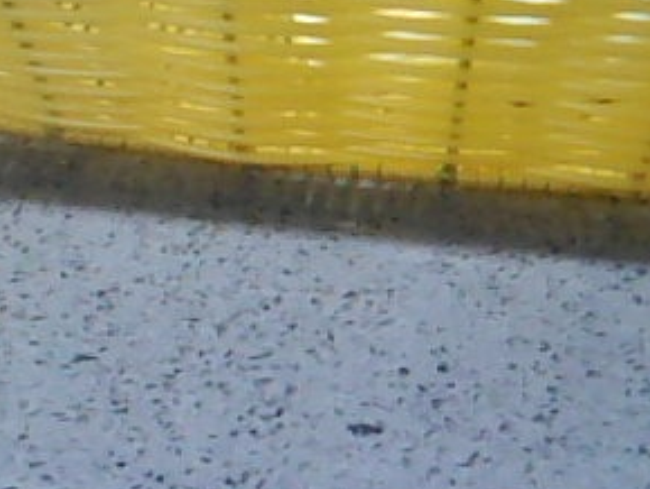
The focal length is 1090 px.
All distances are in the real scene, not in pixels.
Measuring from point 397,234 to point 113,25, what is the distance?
0.075 metres

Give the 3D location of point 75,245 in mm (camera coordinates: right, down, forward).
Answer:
(-54, 0, 235)

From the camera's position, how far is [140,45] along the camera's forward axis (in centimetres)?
22.2

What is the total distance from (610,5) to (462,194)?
7.0 centimetres

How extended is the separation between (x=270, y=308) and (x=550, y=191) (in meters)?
0.077

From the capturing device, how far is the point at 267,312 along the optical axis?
8.60 inches

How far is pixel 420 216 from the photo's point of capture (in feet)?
0.816

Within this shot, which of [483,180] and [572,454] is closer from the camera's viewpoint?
[572,454]

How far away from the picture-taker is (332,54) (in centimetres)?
21.5

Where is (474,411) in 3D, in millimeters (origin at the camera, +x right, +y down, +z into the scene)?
(27, 30, 197)

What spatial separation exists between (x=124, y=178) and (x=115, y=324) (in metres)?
0.055

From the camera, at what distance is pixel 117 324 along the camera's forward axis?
0.704 feet

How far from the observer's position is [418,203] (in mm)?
253

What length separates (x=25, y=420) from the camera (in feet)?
0.628

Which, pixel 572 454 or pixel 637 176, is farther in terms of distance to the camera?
pixel 637 176

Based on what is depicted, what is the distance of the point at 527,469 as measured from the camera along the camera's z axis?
186 mm

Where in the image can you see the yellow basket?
[321,50]

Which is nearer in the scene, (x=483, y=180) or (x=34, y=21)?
(x=34, y=21)
